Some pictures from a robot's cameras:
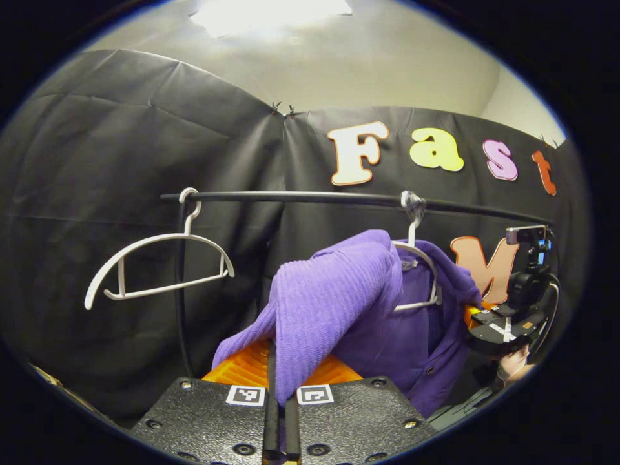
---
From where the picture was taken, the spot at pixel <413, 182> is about 0.657 metres away.
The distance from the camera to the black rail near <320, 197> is 0.284 metres.
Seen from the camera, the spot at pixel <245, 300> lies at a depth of 0.733 metres.
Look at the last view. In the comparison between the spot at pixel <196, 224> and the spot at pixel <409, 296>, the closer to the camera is the spot at pixel <409, 296>.
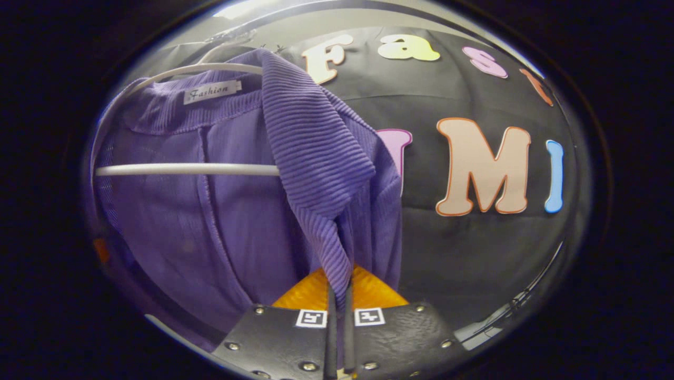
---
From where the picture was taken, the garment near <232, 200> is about 0.108 metres away.
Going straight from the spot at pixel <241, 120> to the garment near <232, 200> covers 0.070 metres.
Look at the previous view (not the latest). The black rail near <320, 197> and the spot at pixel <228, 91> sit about 0.784 metres from each other.
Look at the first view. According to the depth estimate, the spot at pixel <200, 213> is 0.557 metres from the camera.
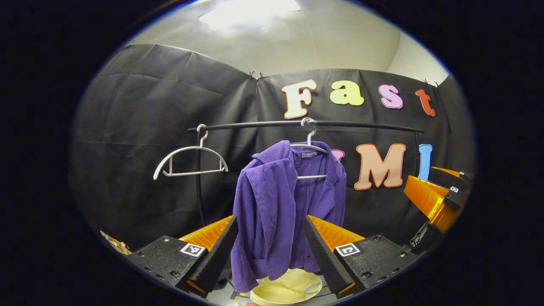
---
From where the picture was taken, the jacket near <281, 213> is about 0.258 metres away.
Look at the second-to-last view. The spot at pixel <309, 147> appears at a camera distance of 0.090 metres.
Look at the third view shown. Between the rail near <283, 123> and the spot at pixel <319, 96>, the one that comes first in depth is the rail near <283, 123>.
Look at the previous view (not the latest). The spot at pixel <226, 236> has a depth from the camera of 0.108 metres.
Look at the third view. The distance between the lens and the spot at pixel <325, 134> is 0.712 metres.
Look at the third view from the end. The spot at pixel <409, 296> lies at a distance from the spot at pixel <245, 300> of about 0.636 metres.
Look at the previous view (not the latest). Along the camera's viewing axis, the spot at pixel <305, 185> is 0.092 metres out.
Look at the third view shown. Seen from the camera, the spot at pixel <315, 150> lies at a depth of 0.365 metres.
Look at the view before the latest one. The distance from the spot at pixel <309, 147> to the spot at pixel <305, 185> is 0.025 metres.
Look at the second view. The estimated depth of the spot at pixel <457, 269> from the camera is 0.401 metres.
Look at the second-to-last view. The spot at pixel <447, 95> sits 0.329 metres from the camera.
